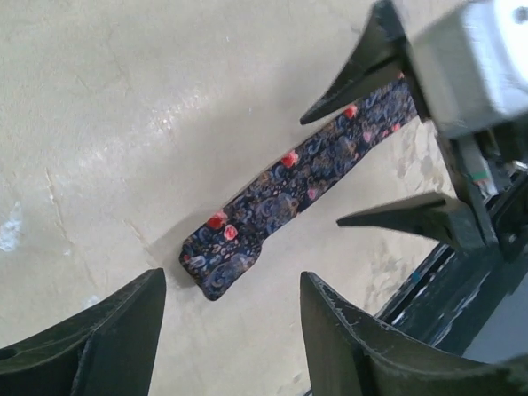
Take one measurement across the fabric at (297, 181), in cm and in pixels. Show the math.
Physical span: about 4.7 cm
Endpoints: (279, 161), (315, 200)
Apparent span = sqrt((315 - 279)^2 + (200 - 161)^2) = 53 px
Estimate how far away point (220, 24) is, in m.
0.300
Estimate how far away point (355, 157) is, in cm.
36.2
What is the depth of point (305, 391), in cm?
34.6
